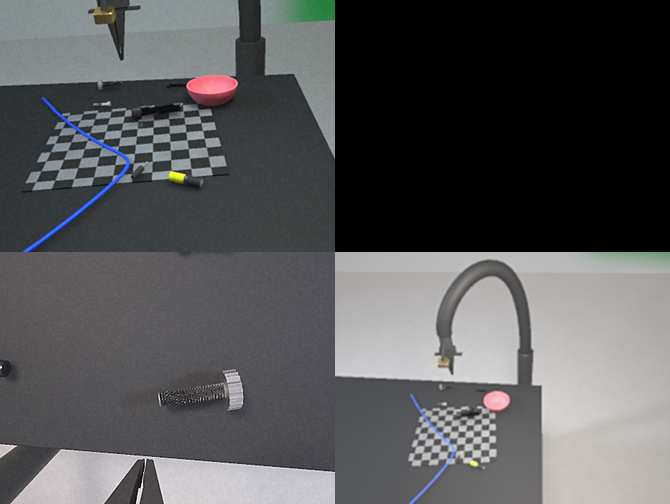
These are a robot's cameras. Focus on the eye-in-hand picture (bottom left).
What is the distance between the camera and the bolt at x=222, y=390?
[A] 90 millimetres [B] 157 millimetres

[B]

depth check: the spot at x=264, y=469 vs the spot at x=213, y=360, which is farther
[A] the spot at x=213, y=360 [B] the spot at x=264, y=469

[B]

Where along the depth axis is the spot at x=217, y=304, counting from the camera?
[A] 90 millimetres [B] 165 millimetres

[B]

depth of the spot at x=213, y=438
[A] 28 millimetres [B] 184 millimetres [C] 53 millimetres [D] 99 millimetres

[B]

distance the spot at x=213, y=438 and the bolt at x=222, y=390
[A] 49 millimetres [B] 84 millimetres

[A]

